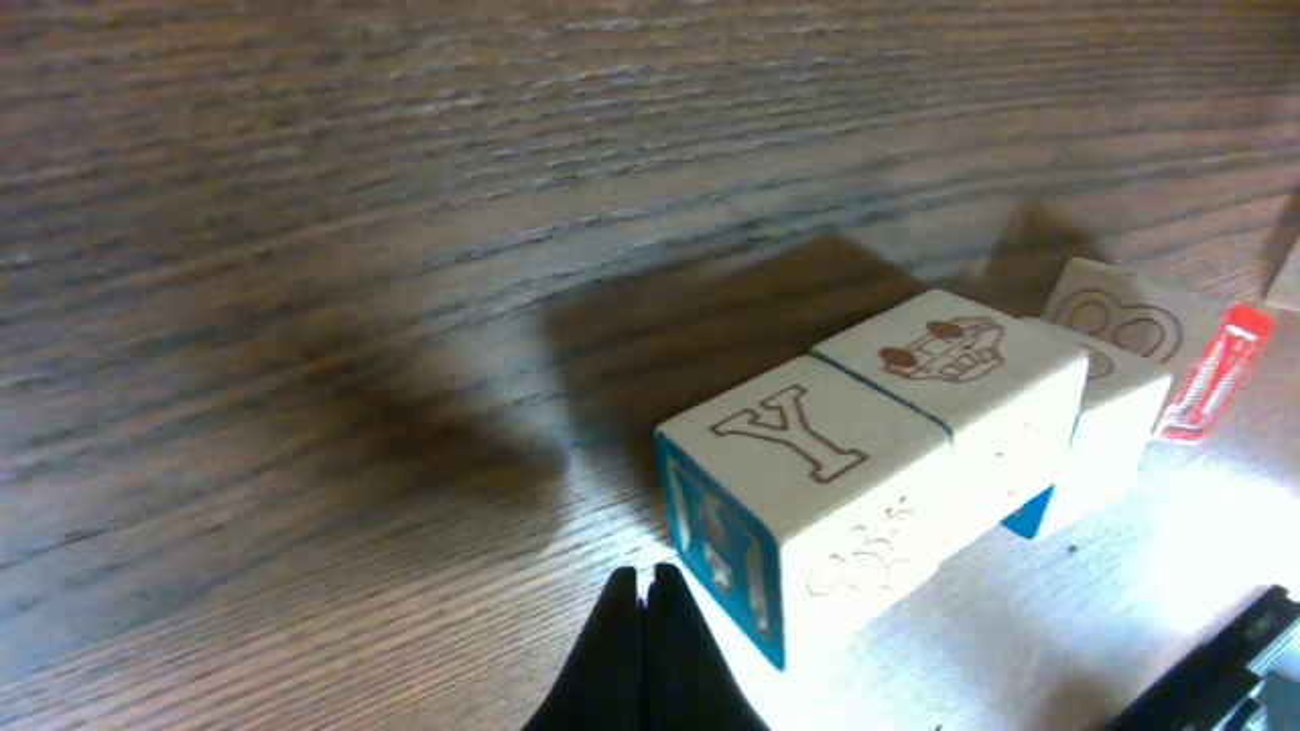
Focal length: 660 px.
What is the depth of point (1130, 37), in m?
0.125
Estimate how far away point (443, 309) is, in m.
0.078
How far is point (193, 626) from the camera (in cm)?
7.8
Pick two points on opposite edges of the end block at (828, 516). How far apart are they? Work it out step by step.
Actual size ≈ 3.9 cm
Edges: (733, 391), (893, 601)
Apparent size = √((893 − 733)² + (601 − 391)²) = 264 px
